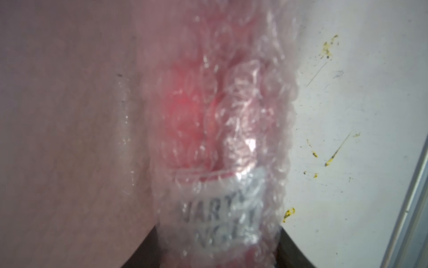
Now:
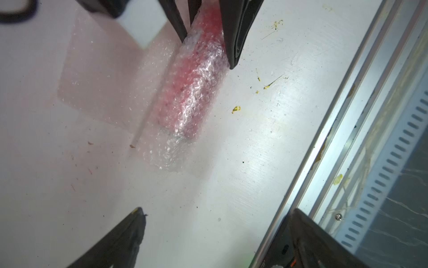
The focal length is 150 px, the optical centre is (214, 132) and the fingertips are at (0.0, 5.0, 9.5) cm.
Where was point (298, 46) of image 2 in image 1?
[371, 72]
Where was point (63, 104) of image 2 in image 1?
out of view
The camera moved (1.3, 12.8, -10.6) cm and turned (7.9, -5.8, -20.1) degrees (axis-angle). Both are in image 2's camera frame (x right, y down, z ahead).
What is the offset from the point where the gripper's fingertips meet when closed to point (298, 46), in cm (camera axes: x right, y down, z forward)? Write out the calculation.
In image 1: (371, 72)
Lens distortion: small
Without the rotation = (371, 72) rotated by (-7.9, 5.8, 20.1) degrees = (412, 154)
Disparity in x = 412 - 298 = 114 px
Pixels from centre = 412 - 214 = 198 px
Depth = (focal length * move right - pixels from centre * move ahead) / disparity = (150 * 1.3 - 198 * (-10.6)) / 114 = (195 - (-2098.8)) / 114 = 2293.8 / 114 = 20.1 cm
Right of the camera ≈ 11.3 cm
Down from the camera ≈ -10.8 cm
From the fingertips = (right, down, depth) - fingertips = (11.3, -10.8, 20.1) - (0.0, 5.0, 9.5) = (11.3, -15.8, 10.6) cm
Between the fingers? no
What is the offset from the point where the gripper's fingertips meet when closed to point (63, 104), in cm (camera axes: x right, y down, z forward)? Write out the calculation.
In image 1: out of view, so can't triangulate
Depth ≈ 21.6 cm
Right of the camera ≈ -21.8 cm
Down from the camera ≈ -3.7 cm
From the fingertips = (right, down, depth) - fingertips = (-21.8, -3.7, 21.6) - (0.0, 5.0, 9.5) = (-21.8, -8.7, 12.1) cm
Between the fingers? no
